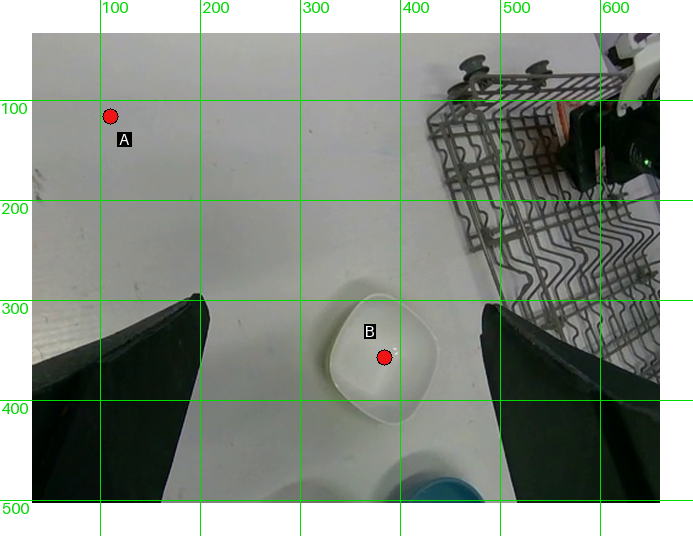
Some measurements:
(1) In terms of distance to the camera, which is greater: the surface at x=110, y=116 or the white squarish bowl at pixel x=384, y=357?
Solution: The white squarish bowl at pixel x=384, y=357
